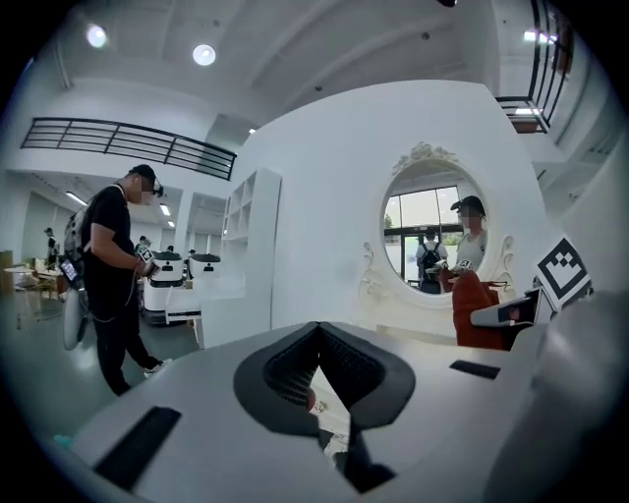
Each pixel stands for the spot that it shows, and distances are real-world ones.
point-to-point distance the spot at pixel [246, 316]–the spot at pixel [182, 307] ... 49.2 cm.
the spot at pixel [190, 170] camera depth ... 226.3 cm.
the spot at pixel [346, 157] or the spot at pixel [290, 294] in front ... The spot at pixel [346, 157].
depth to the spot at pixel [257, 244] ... 117.1 cm.
